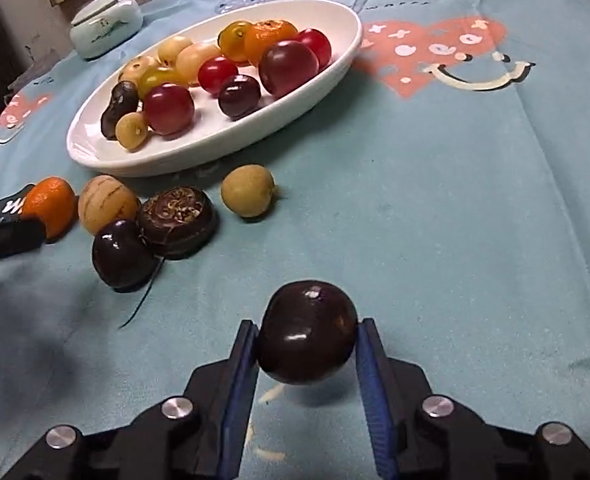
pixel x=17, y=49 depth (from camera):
1.35 m
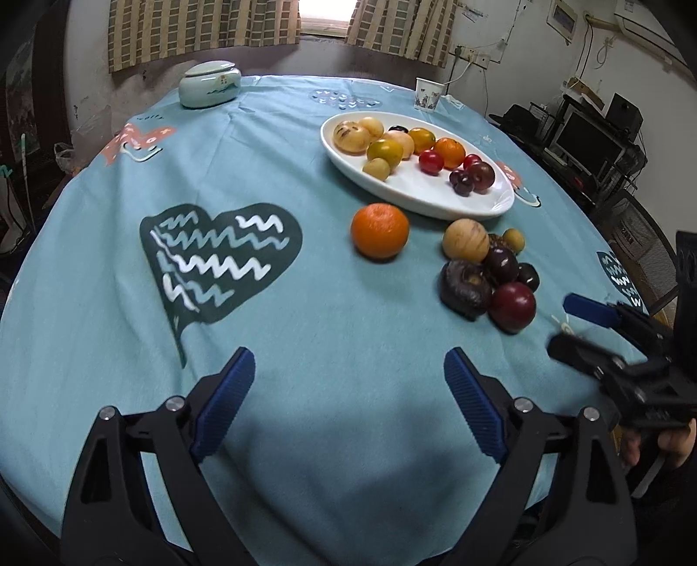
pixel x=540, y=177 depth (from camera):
0.41 m
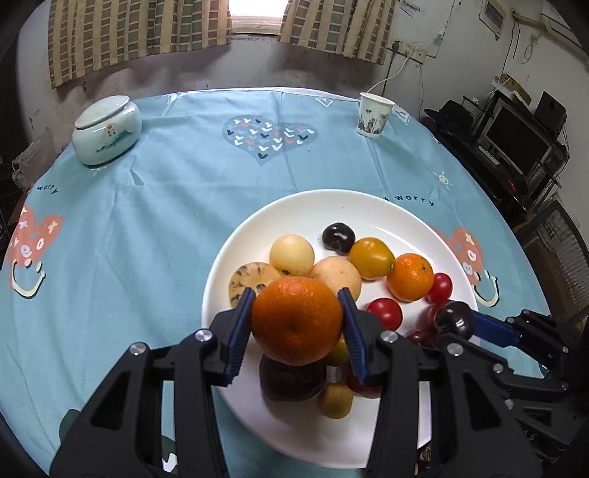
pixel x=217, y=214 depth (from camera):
0.24 m
